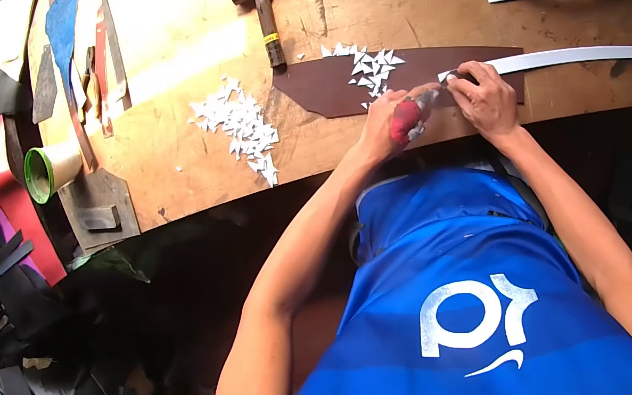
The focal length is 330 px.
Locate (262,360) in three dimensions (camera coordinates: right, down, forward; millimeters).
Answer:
(-53, 137, 257)

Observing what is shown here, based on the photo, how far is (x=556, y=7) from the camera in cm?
37.4

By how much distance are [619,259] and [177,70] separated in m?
0.719

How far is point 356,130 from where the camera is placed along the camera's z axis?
1.722 ft

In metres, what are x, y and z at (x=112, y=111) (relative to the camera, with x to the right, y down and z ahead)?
(-0.451, -0.185, 0.590)

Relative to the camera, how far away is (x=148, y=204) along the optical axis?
25.31 inches

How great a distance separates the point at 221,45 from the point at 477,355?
0.570 metres

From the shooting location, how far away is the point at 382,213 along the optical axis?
19.10 inches

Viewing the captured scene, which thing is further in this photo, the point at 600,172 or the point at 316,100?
the point at 600,172

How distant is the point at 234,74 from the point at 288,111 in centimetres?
12.2

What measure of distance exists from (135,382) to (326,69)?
1.689 meters

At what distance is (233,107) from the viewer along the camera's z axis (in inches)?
21.47

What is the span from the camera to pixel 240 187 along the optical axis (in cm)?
59.9

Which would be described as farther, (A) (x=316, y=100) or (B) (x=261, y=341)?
(A) (x=316, y=100)

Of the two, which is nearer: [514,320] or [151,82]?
[514,320]

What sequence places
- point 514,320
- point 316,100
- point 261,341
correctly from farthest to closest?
point 316,100 > point 261,341 > point 514,320

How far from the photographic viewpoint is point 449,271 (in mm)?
293

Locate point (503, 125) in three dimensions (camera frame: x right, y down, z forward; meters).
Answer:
(0.253, -0.105, 0.390)

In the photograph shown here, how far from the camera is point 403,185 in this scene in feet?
1.666

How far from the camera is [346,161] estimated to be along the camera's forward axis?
43.1 cm

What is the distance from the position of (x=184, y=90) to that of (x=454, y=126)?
0.483 m

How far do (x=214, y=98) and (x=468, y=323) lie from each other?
0.521m

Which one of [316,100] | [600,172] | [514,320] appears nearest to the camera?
[514,320]
